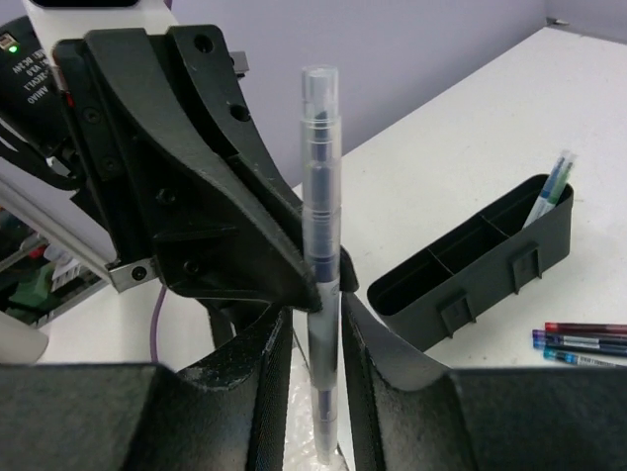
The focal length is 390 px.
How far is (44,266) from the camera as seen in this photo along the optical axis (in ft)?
4.25

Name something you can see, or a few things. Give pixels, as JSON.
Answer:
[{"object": "clear pen", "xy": [319, 176]}]

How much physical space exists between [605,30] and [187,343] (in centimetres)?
91.2

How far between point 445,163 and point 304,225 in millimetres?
578

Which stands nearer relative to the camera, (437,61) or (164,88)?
(164,88)

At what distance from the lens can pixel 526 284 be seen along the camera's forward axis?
0.45m

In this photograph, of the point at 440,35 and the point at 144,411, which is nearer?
the point at 144,411

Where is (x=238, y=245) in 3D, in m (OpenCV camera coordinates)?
(-0.024, 0.003, 0.126)

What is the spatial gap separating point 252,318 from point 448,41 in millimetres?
647

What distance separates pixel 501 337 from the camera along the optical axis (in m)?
0.42

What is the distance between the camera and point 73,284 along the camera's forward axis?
41.11 inches

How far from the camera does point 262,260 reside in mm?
120

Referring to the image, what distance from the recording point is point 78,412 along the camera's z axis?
0.104 ft

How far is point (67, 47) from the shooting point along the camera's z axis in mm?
134

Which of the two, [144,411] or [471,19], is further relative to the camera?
[471,19]

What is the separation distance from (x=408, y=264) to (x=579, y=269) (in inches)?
7.77

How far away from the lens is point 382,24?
703mm

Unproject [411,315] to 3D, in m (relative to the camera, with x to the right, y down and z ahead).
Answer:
(0.101, 0.082, 0.395)
